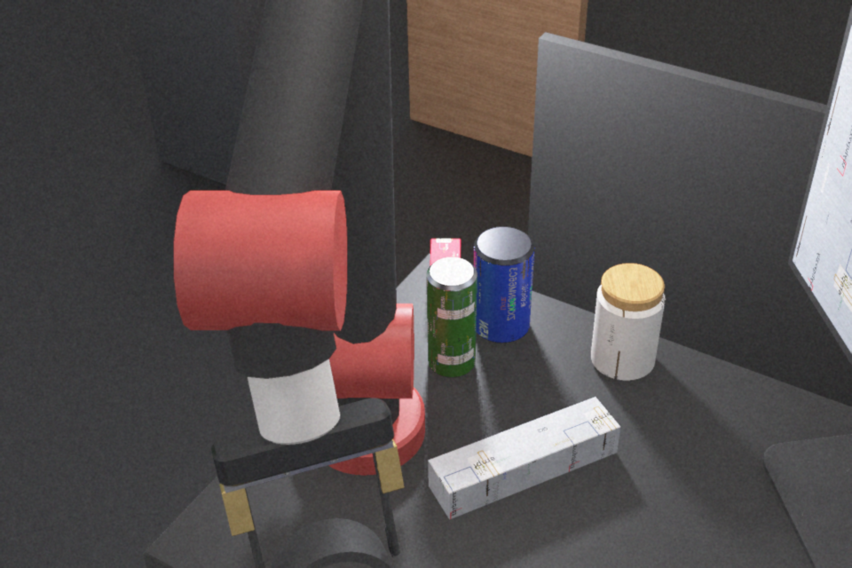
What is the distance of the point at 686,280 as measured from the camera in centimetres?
162.3

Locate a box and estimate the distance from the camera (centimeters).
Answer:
(522, 457), 110.0 centimeters

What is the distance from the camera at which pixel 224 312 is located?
72.0 cm

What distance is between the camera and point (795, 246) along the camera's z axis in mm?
1194

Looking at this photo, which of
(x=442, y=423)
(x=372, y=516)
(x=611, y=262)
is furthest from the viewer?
(x=611, y=262)

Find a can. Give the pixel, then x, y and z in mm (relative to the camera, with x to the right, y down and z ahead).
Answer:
(451,317), at (27, 35, 1179)

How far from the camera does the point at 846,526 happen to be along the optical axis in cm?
106.8

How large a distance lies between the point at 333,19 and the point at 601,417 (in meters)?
0.53

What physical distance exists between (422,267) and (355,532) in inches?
23.17

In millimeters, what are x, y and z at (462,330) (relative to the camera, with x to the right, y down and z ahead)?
(39, 50, 1195)

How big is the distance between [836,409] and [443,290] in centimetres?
44.0

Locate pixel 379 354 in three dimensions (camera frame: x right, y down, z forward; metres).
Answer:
(-0.044, 0.066, 1.060)

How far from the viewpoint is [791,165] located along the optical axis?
1.43 m

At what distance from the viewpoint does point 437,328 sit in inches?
47.13

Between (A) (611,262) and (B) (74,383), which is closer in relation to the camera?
(A) (611,262)

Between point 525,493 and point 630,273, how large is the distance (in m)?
0.26

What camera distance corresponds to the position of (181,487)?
2.04 metres

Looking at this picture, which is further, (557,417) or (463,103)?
(463,103)

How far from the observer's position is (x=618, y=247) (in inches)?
65.15
